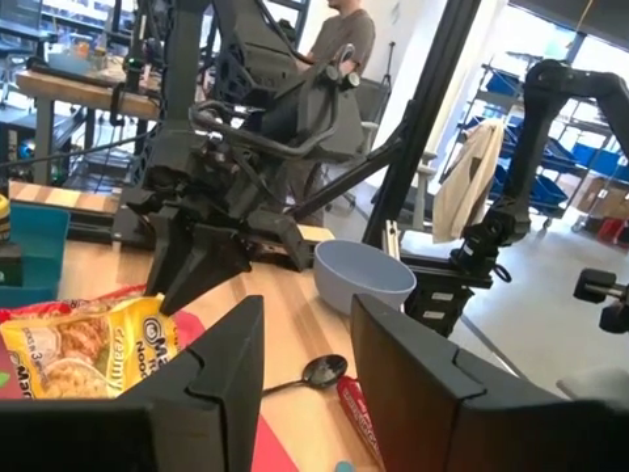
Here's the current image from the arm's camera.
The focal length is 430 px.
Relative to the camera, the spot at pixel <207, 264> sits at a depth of three hundred thirty-seven millimetres.
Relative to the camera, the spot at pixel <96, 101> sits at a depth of one thousand six hundred thirty-four millimetres.
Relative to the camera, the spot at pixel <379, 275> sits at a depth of six hundred sixty-two millimetres.
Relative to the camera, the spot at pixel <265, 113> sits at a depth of three hundred sixty-five millimetres.
